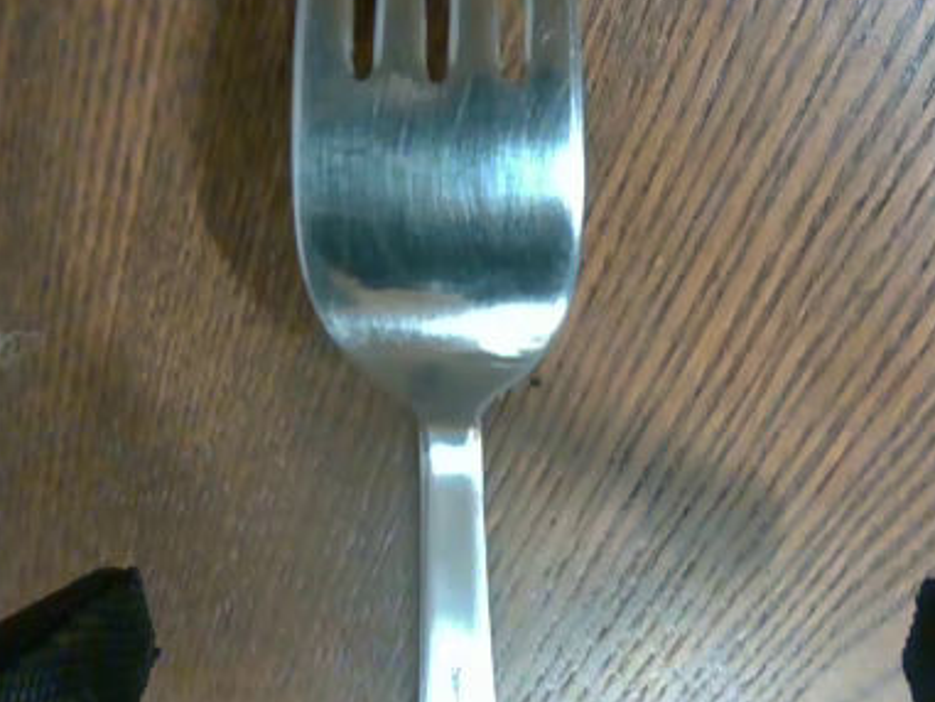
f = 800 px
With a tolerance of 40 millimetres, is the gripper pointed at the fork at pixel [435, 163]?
no

